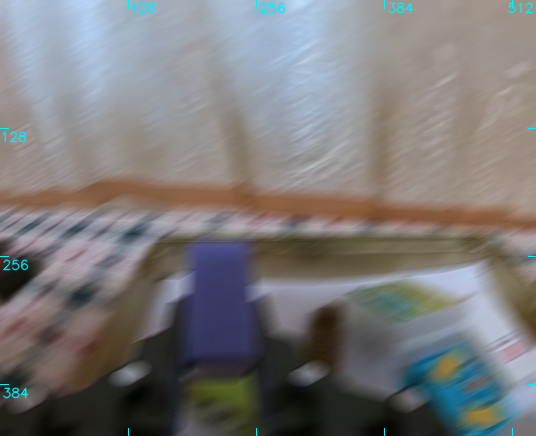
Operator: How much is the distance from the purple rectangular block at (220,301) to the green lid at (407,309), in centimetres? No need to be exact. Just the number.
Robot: 13
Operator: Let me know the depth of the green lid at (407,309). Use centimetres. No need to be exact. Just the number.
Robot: 18
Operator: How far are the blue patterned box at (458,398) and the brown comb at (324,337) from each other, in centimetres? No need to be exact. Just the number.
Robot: 9
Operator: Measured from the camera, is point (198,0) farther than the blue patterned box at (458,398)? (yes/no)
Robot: Yes
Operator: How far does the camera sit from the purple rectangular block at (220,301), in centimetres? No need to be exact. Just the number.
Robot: 9
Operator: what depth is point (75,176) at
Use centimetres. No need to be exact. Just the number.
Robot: 39
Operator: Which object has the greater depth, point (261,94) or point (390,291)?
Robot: point (261,94)
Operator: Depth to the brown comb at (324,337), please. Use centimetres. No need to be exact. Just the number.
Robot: 20
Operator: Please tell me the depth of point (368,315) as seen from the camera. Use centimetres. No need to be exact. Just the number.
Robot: 20
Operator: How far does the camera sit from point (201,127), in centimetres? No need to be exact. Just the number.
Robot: 35
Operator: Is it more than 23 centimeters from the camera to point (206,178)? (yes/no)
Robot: Yes
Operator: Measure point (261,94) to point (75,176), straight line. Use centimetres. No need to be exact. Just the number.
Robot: 26
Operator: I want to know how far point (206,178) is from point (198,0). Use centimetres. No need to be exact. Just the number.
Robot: 20
